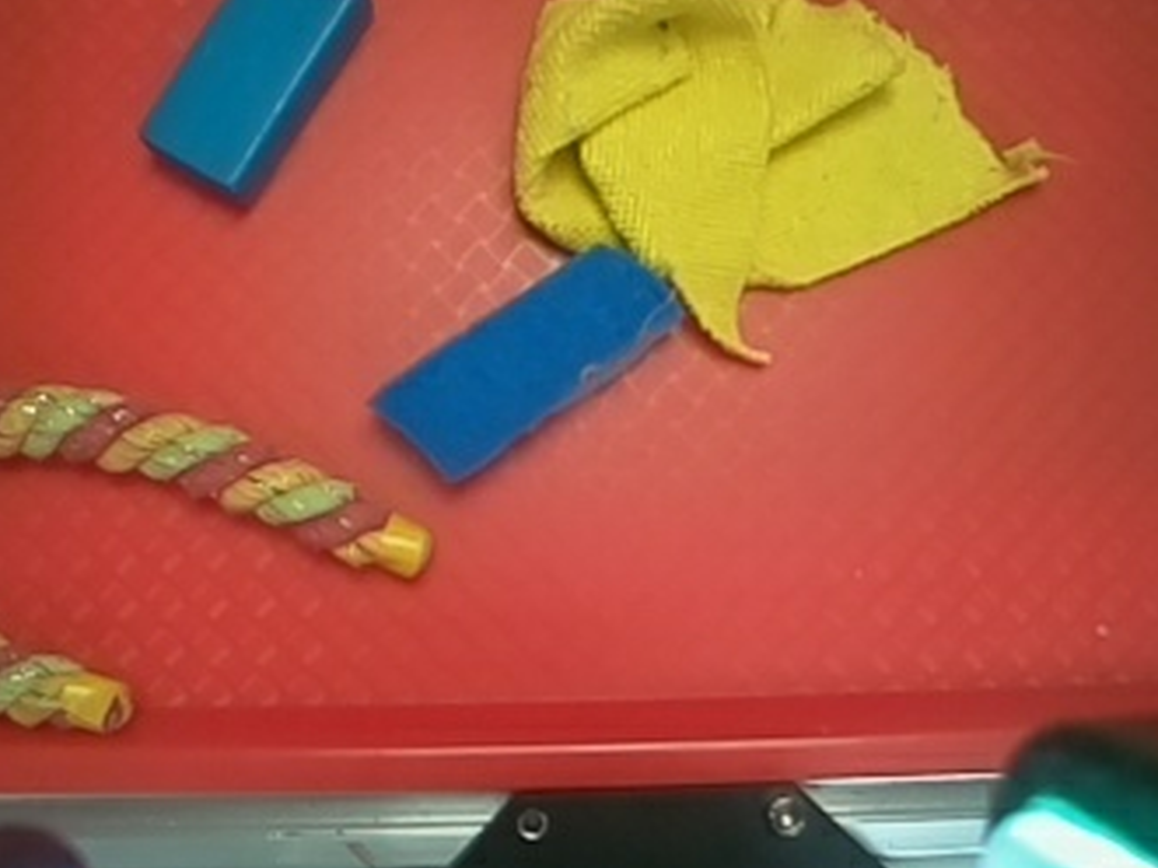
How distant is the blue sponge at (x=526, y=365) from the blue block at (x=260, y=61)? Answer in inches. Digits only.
3.9

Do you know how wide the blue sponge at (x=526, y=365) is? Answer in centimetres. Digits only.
2.9

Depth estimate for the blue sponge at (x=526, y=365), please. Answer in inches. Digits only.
10.6

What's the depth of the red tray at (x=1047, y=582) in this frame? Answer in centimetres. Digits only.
28.7

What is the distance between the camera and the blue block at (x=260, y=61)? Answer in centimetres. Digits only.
27.7

